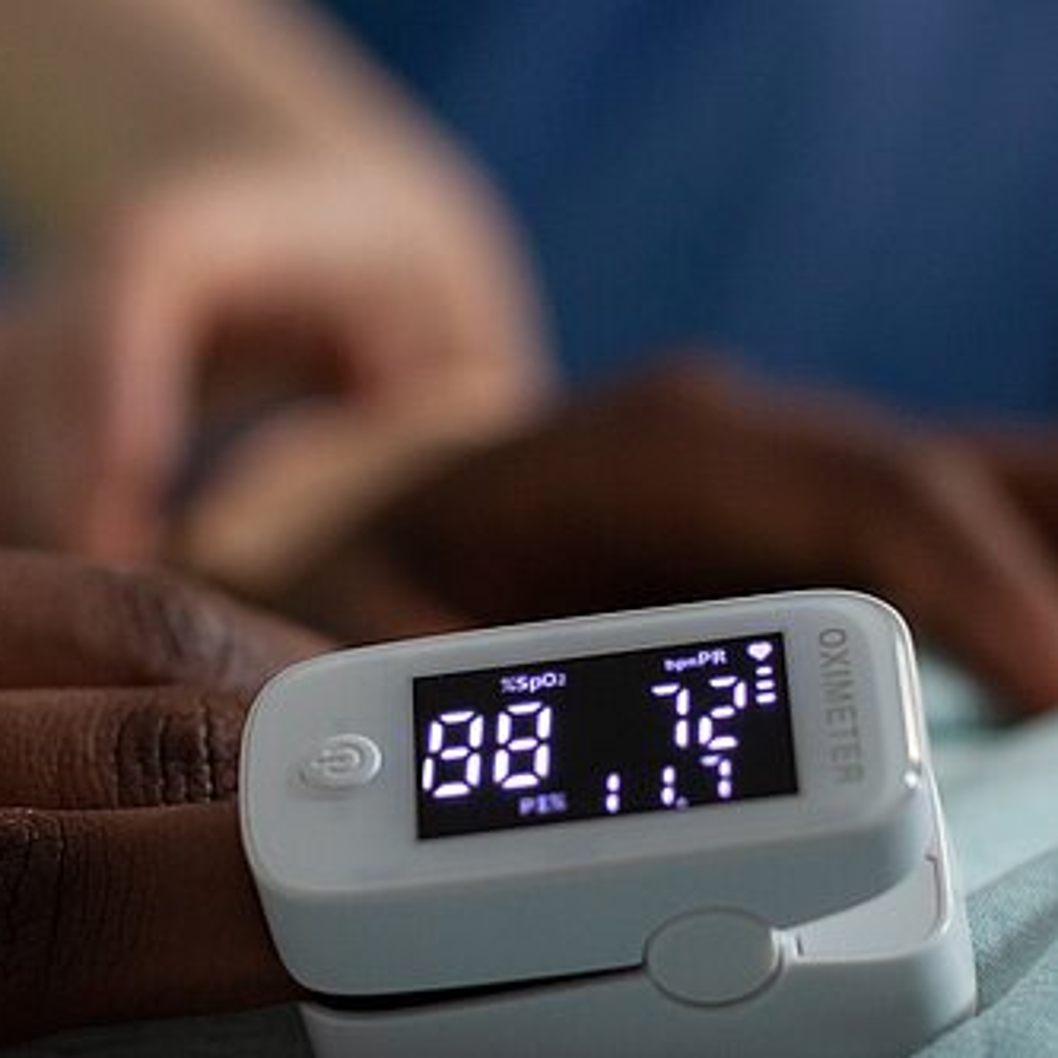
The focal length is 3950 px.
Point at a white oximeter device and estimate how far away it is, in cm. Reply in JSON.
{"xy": [611, 840], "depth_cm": 31.6}
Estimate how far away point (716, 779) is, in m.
0.32
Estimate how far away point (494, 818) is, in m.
0.32
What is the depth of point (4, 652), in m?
0.38
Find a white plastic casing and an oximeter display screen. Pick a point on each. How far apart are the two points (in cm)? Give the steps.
White plastic casing: pixel (579, 865), depth ~ 31.3 cm
Oximeter display screen: pixel (605, 735), depth ~ 32.8 cm
Difference in the image plane ~ 1.0 cm
Depth difference = 32.8 - 31.3 = 1.5 cm
Distance = sqrt(difference in the image plane**2 + depth difference**2) = sqrt(1.0**2 + 1.5**2) = 1.8 cm
